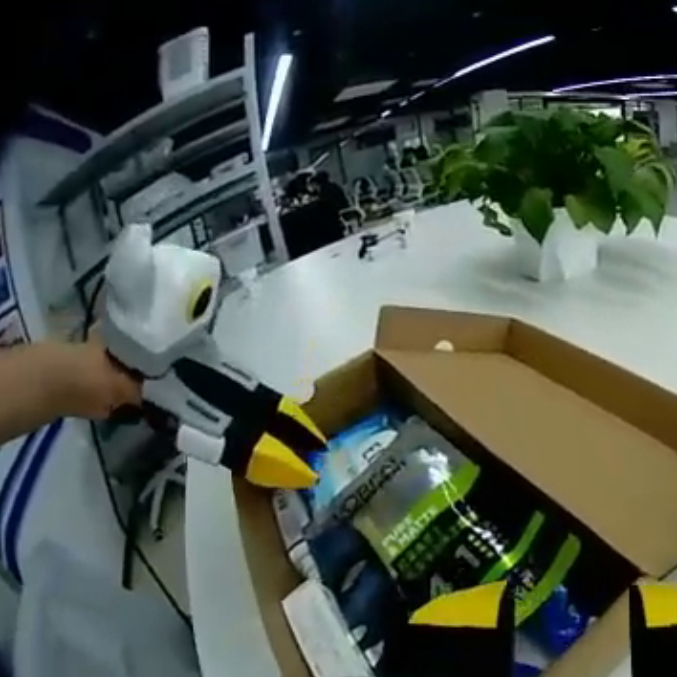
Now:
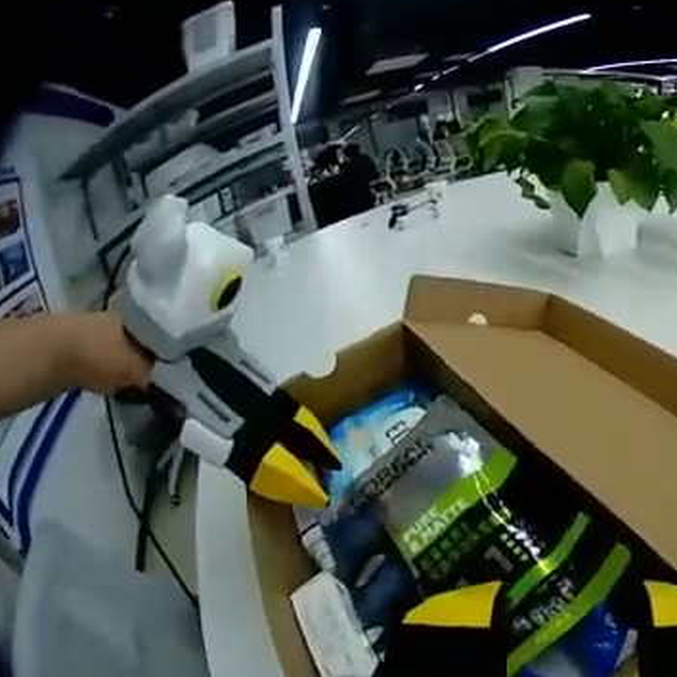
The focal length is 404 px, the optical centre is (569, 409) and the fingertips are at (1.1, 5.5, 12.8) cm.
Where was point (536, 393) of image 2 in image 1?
[498, 410]
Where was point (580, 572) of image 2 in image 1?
[539, 563]
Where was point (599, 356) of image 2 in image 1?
[559, 374]
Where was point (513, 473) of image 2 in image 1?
[477, 481]
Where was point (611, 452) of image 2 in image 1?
[566, 459]
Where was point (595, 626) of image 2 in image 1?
[559, 614]
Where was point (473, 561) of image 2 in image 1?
[445, 560]
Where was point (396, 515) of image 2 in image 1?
[375, 524]
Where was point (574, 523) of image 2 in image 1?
[532, 520]
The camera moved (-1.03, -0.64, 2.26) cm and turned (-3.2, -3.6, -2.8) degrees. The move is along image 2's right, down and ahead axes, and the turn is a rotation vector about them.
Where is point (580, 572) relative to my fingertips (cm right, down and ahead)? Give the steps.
Match in image 1: (539, 563)
Lens distortion: small
Without the rotation = (539, 563) rotated by (3.2, 3.6, 2.8) degrees = (558, 536)
Disparity in y = 536 - 572 = -36 px
Pixels from centre = 536 - 409 = 127 px
Depth = (focal length * move down - pixels from centre * move ahead) / disparity = (404 * (-0.64) - 127 * 2.26) / (-36) = (-258.56 - 287.02) / (-36) = -545.58 / (-36) = 15.2 cm
Right of the camera ~ 0.5 cm
Down from the camera ~ 6.5 cm
Offset = (right, down, depth) - fingertips = (0.5, 6.5, 15.2) - (1.1, 5.5, 12.8) = (-0.6, 1.0, 2.4) cm
Between the fingers? no
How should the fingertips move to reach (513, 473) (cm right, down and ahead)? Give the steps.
Match in image 1: (477, 481)
Lens distortion: too large to triangulate
Depth ~ 19.6 cm
Right of the camera = (x - centre x) * depth / focal length = (513 - 569) * 19.6 / 404 = -2.7 cm
Down from the camera = (y - centre y) * depth / focal length = (473 - 409) * 19.6 / 404 = 3.1 cm
Offset = (right, down, depth) - fingertips = (-2.7, 3.1, 19.6) - (1.1, 5.5, 12.8) = (-3.8, -2.4, 6.8) cm
Between the fingers? no
